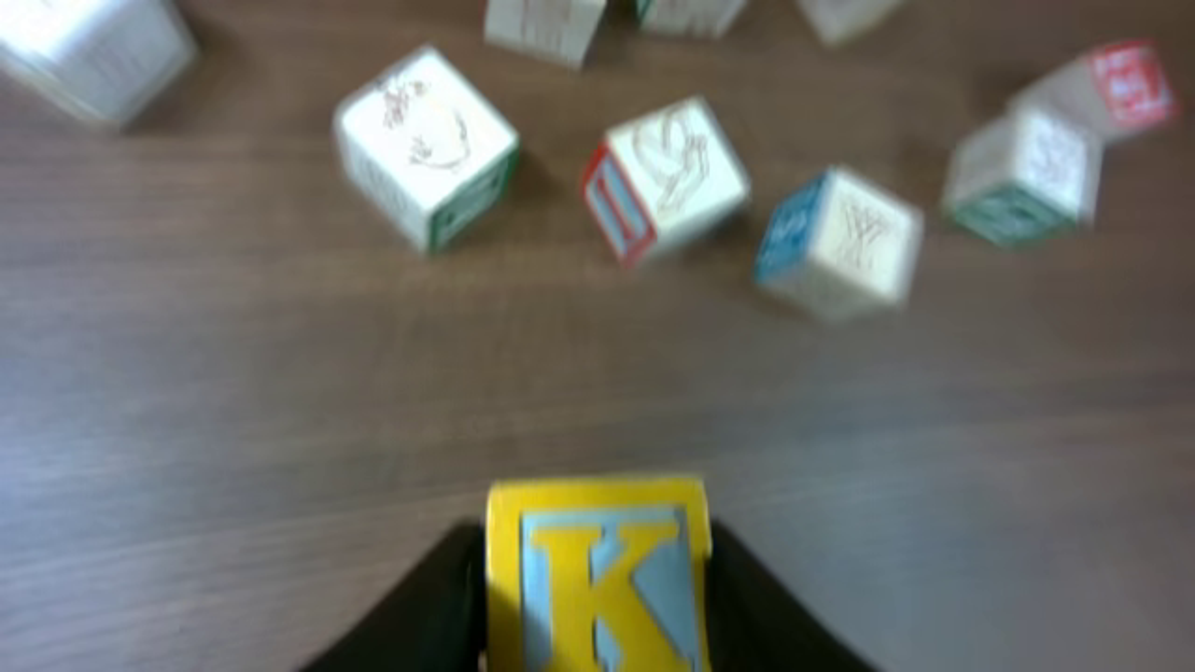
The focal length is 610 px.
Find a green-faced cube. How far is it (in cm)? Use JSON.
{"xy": [1022, 183], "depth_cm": 19.2}
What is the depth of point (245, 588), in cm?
13.6
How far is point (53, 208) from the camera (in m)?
0.140
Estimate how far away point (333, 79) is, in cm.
16.5
